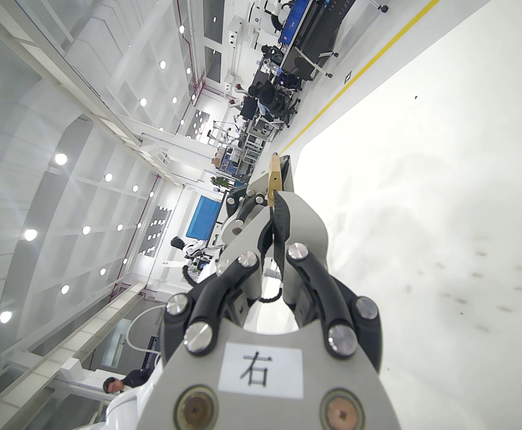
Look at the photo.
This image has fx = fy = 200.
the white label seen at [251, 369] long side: 0.9 inches
